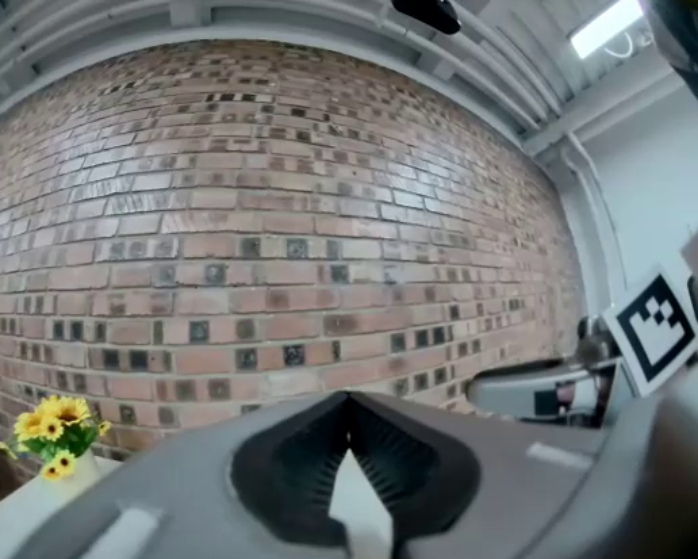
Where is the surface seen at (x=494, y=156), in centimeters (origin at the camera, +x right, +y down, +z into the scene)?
(86.9, -74.1, 98.2)

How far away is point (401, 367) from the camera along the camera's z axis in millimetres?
471

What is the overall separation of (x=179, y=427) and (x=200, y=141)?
680 millimetres

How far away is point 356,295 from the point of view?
46.8 centimetres

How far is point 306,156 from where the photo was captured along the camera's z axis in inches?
19.83

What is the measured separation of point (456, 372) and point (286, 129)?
0.868 metres

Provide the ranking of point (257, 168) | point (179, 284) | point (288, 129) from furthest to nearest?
point (288, 129), point (257, 168), point (179, 284)

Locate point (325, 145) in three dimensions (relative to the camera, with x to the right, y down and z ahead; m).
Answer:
(-0.065, -0.392, 0.535)

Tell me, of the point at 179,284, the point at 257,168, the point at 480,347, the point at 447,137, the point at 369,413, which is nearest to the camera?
the point at 369,413

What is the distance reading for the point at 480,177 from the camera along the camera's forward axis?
0.827 metres

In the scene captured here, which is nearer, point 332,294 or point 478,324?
point 332,294

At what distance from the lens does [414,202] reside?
60.7 centimetres

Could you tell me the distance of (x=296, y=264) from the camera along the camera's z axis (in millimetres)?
434

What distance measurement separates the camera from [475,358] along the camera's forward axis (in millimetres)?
573

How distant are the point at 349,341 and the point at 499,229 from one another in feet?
2.732

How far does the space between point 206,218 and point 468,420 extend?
51.4cm

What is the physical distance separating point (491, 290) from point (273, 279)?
0.731 meters

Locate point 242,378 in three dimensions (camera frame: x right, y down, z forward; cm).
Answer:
(-20.8, 19.4, 34.2)

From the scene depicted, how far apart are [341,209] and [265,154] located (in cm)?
24.8

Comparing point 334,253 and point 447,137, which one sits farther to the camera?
point 447,137

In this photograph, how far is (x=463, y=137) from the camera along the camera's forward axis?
876 mm

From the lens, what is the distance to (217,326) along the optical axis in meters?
0.347

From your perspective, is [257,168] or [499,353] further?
[499,353]
